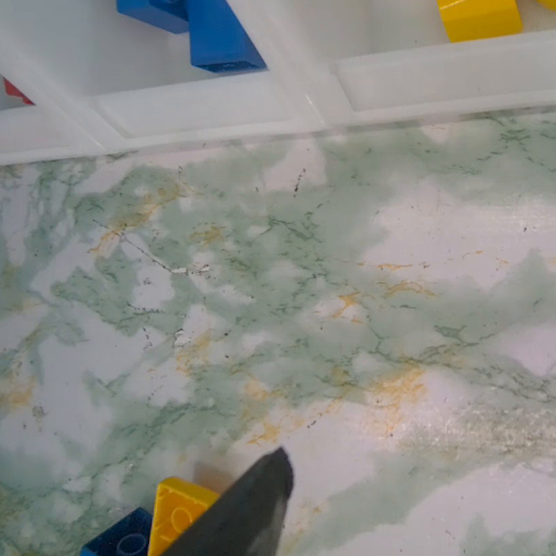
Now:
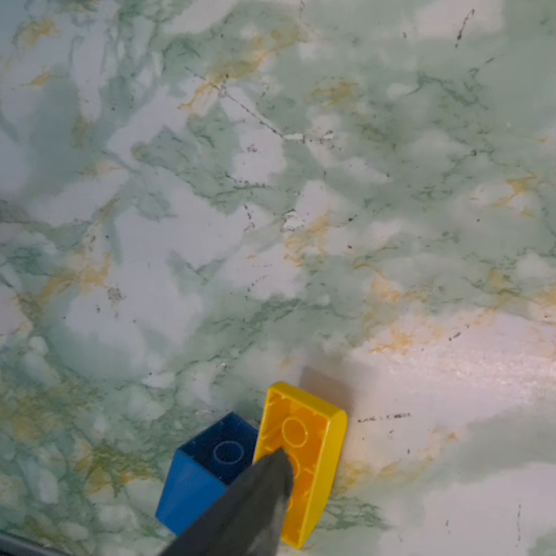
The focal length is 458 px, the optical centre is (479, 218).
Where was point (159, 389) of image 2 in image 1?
[77, 493]
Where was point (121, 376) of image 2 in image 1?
[44, 484]
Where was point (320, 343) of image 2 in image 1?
[208, 440]
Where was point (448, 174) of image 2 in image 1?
[296, 294]
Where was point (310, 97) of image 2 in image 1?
[190, 239]
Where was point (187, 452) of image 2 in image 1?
[92, 548]
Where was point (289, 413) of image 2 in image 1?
[177, 504]
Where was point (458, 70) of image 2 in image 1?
[297, 213]
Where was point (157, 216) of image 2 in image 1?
[72, 341]
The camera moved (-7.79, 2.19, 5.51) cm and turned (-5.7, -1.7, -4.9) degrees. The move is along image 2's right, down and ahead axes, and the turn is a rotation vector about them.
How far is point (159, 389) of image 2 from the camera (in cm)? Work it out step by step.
Same point in image 1: (77, 493)
Lens distortion: small, but non-square pixels can throw off triangulation
Depth by eye ≈ 24.5 cm
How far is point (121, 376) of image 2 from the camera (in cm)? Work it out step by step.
Same point in image 1: (44, 484)
Lens distortion: small, but non-square pixels can throw off triangulation
Depth by eye ≈ 25.2 cm
